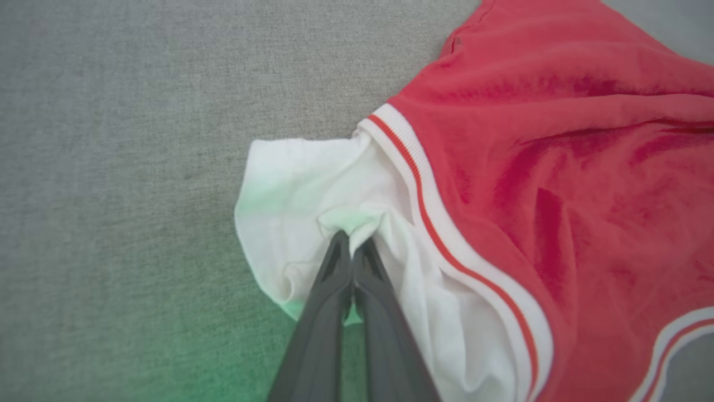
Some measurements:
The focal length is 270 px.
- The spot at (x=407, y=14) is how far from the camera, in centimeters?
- ~17.3 cm.
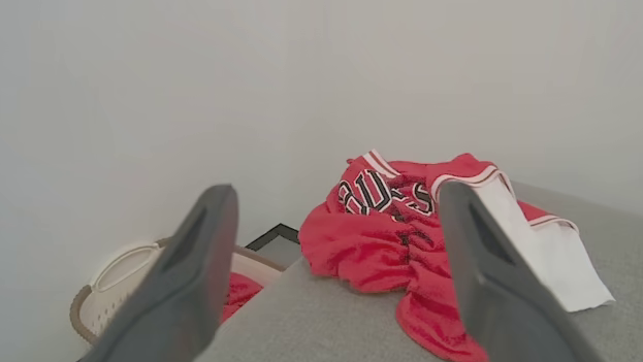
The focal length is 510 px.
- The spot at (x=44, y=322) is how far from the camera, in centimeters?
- ~69.0 cm.
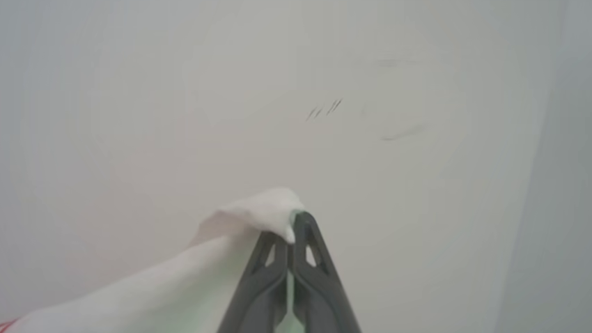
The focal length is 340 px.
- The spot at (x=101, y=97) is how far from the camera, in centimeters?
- ~39.1 cm.
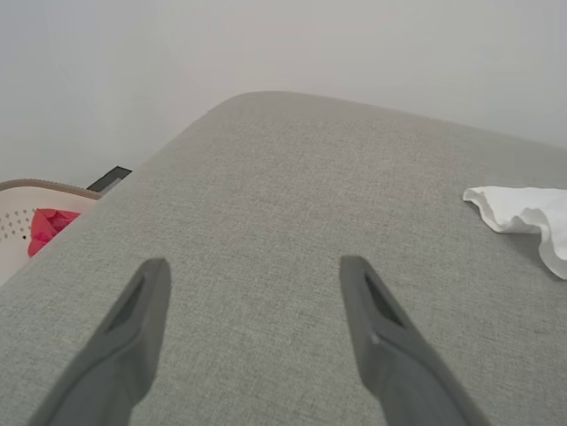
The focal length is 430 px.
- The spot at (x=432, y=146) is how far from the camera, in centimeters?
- ~40.8 cm.
